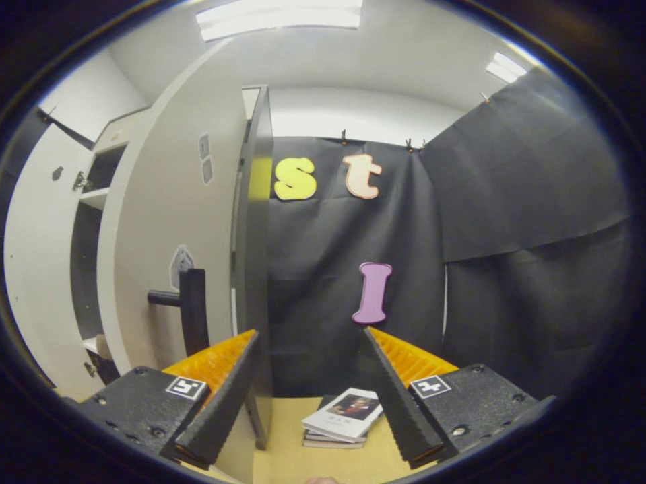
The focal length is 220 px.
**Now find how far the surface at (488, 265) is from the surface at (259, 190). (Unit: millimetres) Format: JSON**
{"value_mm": 811}

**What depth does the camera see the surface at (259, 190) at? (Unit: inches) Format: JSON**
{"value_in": 16.4}

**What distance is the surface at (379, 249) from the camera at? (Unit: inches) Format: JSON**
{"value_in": 33.3}

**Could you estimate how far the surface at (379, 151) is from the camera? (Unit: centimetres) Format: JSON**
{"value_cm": 96.4}

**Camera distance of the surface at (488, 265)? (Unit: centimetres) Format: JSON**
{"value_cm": 62.8}

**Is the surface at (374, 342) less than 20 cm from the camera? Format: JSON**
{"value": true}

